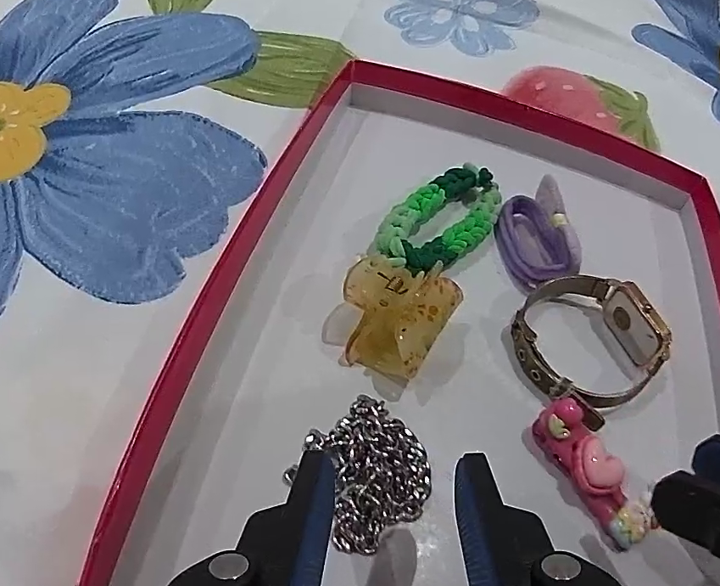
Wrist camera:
Which one is farther, camera-wise: the spot at (432, 53) or the spot at (315, 261)? Answer: the spot at (432, 53)
Which one is farther, camera-wise: the spot at (677, 271) or the spot at (58, 505)? Answer: the spot at (677, 271)
Can you tell how far the spot at (246, 318) is from the camera in cm? Round it. Answer: 18cm
Work out how far the spot at (56, 222) is from the spot at (677, 271). Use cm. Round it. Answer: 29cm
From the camera, how far is the spot at (159, 216) in cm? Round it. Answer: 19cm
Work out how far the spot at (56, 222) is from the camera's viewpoint. Use cm. Round it. Answer: 18cm
The spot at (246, 318) and the spot at (315, 261): distance in cm? Round it. Answer: 4cm
